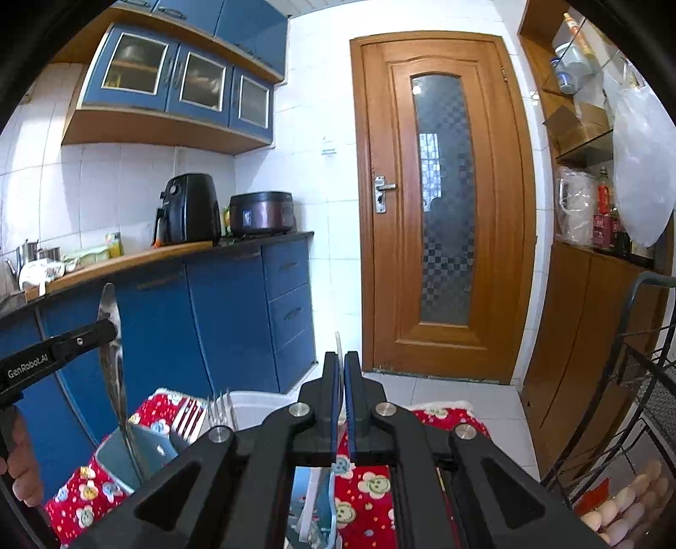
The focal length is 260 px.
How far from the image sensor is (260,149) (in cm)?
131.3

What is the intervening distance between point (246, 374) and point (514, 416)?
123.5 centimetres

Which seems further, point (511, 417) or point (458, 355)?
point (458, 355)

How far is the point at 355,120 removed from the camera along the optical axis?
1.092 m

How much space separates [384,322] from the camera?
1.338 metres

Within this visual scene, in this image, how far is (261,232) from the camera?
110.3cm

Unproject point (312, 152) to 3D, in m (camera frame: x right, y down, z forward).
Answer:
(-0.140, -0.748, 1.224)

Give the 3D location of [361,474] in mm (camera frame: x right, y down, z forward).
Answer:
(27, 220, 259)

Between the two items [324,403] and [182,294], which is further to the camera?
[182,294]

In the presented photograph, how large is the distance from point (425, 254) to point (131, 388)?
1260mm

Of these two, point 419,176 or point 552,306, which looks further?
point 419,176

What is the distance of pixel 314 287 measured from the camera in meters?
1.432

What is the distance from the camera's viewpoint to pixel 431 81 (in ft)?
2.963

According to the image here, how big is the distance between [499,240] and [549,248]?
259mm

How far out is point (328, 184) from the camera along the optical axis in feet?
4.098

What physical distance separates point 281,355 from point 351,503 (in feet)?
3.309

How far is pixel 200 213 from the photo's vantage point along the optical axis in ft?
2.803

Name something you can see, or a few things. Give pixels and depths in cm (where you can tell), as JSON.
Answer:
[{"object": "white tub", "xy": [257, 405], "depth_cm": 29.8}, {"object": "black wire rack", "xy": [634, 380]}, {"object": "patterned glass panel", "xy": [444, 198]}, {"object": "grey-blue holder", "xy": [126, 455]}]
